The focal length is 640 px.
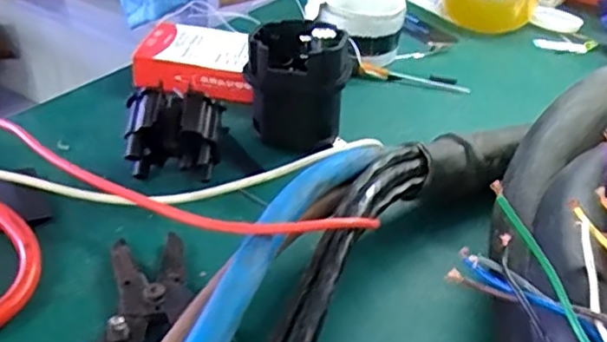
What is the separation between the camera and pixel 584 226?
25.2cm

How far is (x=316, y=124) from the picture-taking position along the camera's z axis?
0.466 m

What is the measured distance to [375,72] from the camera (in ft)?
1.901

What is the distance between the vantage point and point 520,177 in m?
0.370

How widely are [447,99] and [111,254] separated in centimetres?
33.1

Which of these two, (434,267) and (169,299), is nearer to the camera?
(169,299)

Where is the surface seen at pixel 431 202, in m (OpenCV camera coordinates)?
(0.081, 0.020, 0.407)

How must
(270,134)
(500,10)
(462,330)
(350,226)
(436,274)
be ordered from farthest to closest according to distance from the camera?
(500,10), (270,134), (436,274), (462,330), (350,226)

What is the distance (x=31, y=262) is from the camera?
0.334 meters

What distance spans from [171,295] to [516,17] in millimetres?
532

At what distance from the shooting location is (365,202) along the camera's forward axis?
1.082 ft

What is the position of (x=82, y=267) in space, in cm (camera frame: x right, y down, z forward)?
(-11.9, 5.2, 34.7)

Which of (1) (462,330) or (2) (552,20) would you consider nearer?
(1) (462,330)

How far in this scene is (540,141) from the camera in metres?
0.391

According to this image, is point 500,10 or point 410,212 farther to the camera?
point 500,10

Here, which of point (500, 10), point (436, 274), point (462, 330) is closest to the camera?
point (462, 330)

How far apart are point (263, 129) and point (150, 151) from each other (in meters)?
0.088

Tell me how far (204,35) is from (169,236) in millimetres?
236

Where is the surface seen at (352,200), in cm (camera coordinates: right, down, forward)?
(2.5, 1.5, 33.1)

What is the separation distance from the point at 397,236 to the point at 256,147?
0.134 metres

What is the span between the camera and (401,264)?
1.242 ft

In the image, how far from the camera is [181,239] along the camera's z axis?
1.211ft

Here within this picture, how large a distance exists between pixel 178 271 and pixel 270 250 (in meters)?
0.077
